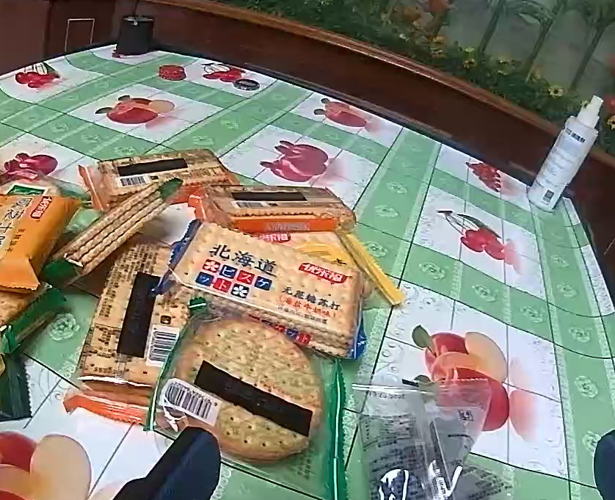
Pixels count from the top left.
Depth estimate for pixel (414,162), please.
From the viewpoint of this photo, pixel (414,162) is 0.542 metres away.
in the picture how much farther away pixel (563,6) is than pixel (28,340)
From the camera, pixel (563,6) is more distant than pixel (28,340) by 0.814 metres.
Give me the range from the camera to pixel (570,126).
The camera is separated from pixel (570,126) by 0.489 metres.
